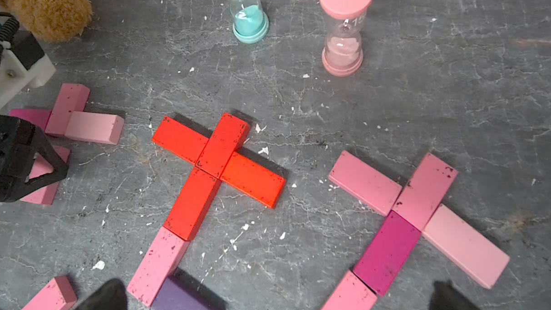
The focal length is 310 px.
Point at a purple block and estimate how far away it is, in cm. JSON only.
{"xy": [396, 238], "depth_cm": 25.7}
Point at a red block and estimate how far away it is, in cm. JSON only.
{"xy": [190, 208], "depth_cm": 29.4}
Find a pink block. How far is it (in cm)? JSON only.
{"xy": [54, 300], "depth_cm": 28.8}
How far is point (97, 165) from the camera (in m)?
0.343
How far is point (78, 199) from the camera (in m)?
0.333
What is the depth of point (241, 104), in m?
0.338
